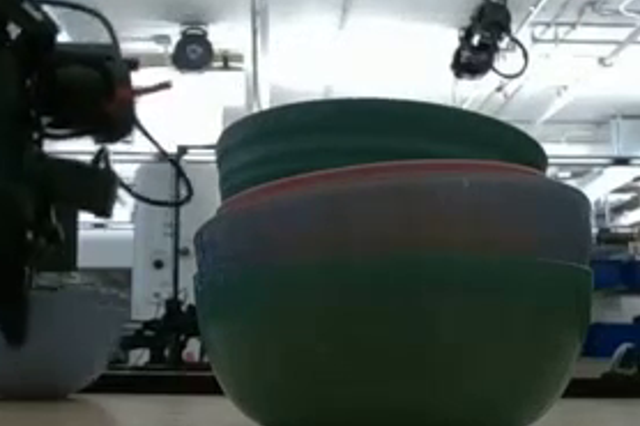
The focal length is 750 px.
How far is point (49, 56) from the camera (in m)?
0.552
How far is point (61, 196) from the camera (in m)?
0.522
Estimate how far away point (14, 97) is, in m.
0.527
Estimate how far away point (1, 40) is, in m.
0.584
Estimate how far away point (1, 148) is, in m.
0.516
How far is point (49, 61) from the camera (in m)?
0.552
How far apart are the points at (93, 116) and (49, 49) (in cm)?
5.6
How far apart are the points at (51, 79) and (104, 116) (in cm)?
4.6
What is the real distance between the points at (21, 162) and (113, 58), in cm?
12.3
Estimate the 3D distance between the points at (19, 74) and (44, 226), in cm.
12.0
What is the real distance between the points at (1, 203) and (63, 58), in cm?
16.1
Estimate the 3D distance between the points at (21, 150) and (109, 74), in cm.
9.3
